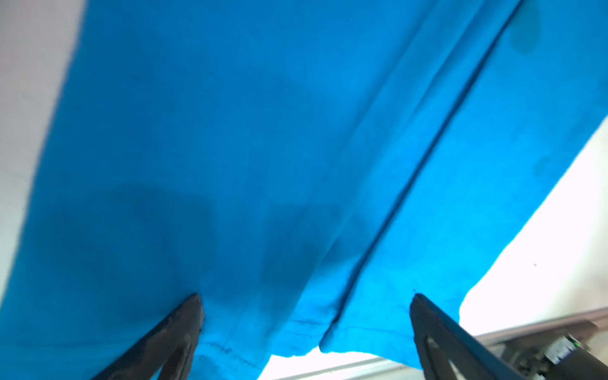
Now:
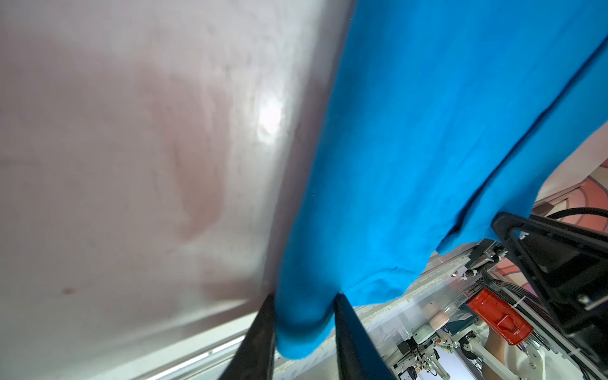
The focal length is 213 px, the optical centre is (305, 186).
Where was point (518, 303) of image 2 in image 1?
out of view
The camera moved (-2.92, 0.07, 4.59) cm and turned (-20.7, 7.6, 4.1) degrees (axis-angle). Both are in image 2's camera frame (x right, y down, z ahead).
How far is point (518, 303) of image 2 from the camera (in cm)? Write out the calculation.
In image 1: out of view, so can't triangulate
Depth ≈ 52.9 cm
